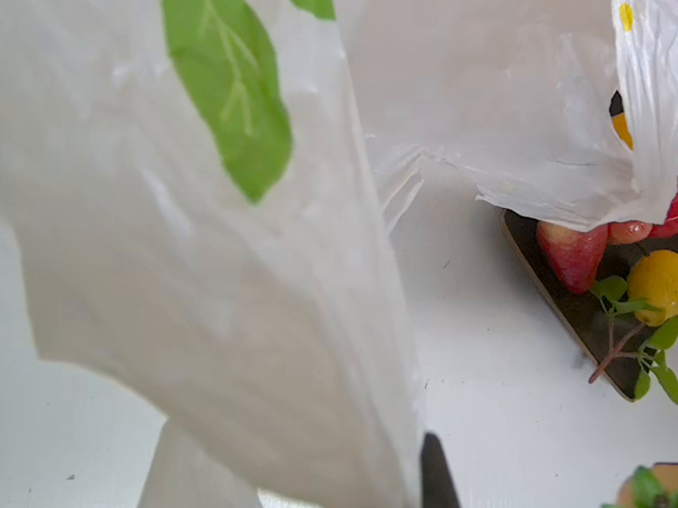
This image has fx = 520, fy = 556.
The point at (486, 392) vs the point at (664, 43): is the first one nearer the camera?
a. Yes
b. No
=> b
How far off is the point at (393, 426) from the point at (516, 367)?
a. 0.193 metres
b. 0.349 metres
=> b
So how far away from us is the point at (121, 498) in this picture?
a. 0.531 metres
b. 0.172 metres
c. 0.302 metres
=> c
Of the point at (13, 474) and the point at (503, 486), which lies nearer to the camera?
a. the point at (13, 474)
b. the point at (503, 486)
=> a
